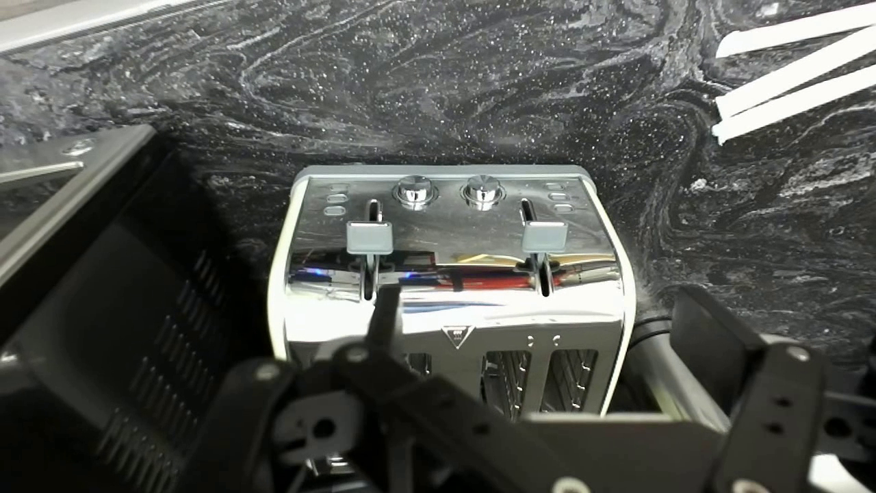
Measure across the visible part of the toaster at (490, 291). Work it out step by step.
Actual size ≈ 25.0 cm
Opposite edges: (268, 291), (635, 291)
Size in the image = 635 − 268 = 367 px
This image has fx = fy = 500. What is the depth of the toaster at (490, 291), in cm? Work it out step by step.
Depth = focal length × actual size / size in the image = 500 × 25.0 / 367 = 34.1 cm
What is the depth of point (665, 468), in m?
0.08
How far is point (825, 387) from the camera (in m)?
0.10
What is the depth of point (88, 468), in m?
0.30
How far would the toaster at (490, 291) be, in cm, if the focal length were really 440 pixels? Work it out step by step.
Depth = focal length × actual size / size in the image = 440 × 25.0 / 367 = 30.0 cm
